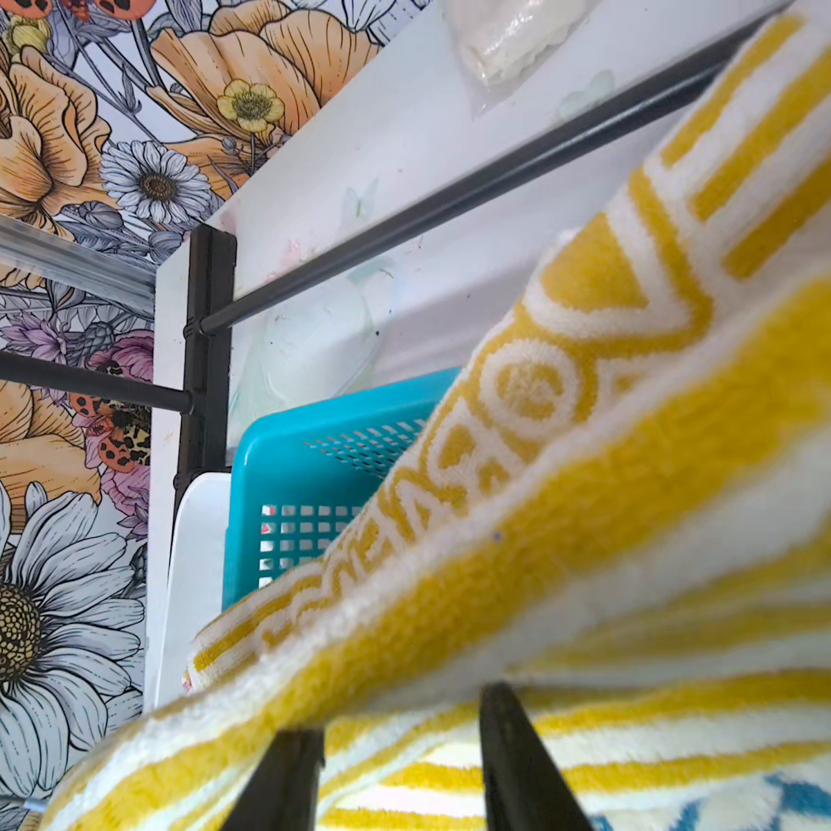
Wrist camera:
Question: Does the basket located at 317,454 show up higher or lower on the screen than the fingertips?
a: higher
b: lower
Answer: a

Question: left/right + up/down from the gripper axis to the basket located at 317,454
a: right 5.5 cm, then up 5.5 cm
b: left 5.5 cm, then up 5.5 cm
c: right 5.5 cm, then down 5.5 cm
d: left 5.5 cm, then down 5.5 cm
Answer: d

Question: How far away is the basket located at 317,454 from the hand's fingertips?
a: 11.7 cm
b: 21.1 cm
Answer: b

